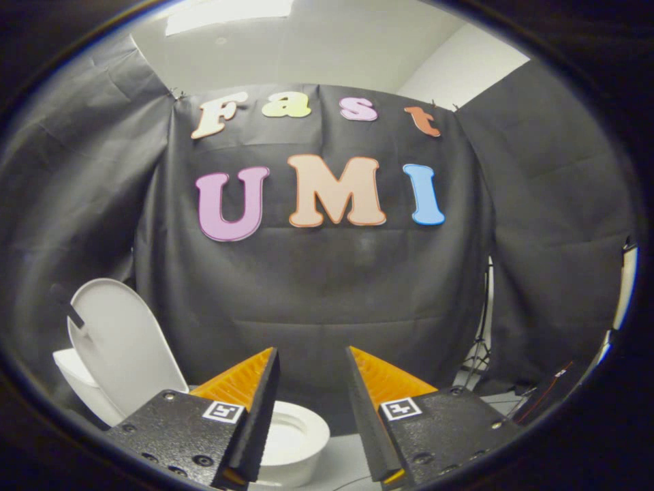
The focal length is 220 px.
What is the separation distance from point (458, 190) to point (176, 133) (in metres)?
1.356

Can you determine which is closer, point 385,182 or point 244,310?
point 244,310

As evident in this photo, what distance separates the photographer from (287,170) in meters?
0.753

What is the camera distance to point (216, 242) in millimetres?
662

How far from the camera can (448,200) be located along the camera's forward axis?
0.814 meters

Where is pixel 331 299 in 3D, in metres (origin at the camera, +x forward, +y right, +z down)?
(0.668, 0.015, 0.191)

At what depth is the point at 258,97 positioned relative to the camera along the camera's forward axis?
2.822ft

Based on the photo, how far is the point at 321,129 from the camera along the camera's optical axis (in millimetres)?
834

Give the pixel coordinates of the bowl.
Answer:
[293, 440]

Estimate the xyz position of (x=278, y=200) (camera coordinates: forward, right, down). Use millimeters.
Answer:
(721, -162, -175)

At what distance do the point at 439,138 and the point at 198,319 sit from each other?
1435 millimetres

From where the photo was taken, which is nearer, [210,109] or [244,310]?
[244,310]

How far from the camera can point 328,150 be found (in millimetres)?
805

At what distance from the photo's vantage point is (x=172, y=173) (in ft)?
2.258

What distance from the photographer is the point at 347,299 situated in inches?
26.53

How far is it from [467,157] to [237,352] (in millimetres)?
1399

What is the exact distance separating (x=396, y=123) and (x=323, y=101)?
0.388 metres
